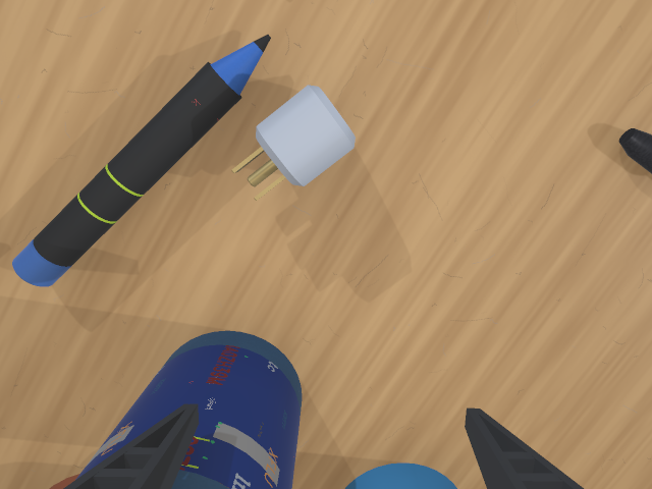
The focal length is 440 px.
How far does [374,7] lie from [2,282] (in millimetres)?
198

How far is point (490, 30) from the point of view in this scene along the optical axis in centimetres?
17.5

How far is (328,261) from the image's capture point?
0.647 ft

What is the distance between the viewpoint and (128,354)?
20.8cm

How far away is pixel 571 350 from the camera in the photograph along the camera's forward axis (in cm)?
20.5

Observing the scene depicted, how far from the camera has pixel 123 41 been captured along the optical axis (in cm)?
17.9

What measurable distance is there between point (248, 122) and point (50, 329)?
0.13m

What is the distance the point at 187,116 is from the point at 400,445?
180 mm

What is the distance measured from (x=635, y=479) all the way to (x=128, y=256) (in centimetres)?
27.5

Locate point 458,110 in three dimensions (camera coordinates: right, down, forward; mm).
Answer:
(56, -56, 182)

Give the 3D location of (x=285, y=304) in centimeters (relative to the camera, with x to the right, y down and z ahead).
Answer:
(-1.8, 2.7, 20.2)

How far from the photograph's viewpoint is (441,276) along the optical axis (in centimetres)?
19.8

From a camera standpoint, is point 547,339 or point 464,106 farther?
point 547,339

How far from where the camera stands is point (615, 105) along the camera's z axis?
0.18 meters

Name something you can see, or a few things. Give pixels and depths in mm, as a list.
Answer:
- marker (139, 166): 172 mm
- charger (300, 140): 151 mm

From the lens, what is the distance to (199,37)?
0.18 metres
